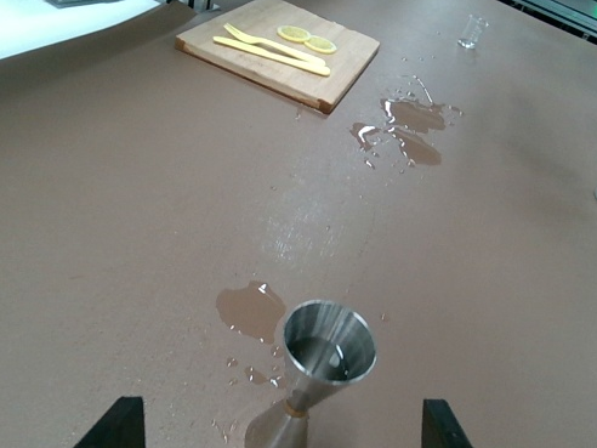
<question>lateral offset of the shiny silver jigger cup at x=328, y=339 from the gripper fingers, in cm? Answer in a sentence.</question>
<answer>For the fingers to line up with the shiny silver jigger cup at x=328, y=339, the hand should shift 1.7 centimeters to the right.</answer>
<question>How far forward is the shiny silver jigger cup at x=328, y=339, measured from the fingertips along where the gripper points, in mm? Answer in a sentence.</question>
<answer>In the gripper's forward direction, the gap from the tips to the shiny silver jigger cup at x=328, y=339 measures 82 millimeters.</answer>
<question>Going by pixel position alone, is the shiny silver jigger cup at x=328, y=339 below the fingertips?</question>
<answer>No.</answer>
